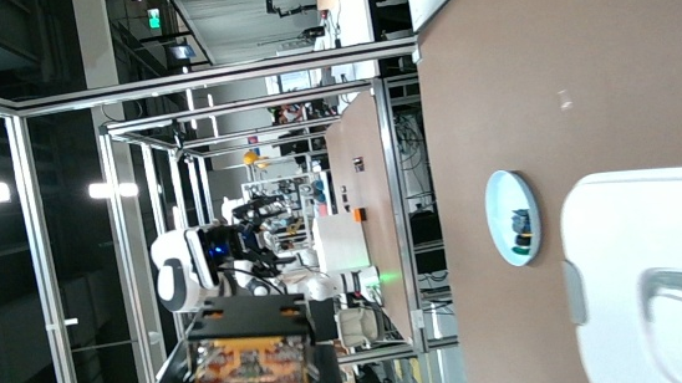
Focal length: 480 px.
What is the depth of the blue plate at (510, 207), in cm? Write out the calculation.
Actual size ≈ 17.9 cm
Edge pixels: (505, 171), (521, 265)
Size in pixels = √((521 − 505)² + (265 − 171)²) = 95 px
Distance = focal length × actual size / size in pixels = 480 × 17.9 / 95 = 90.4 cm
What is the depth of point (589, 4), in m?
0.619
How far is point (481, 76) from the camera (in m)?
0.978
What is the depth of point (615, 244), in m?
0.413
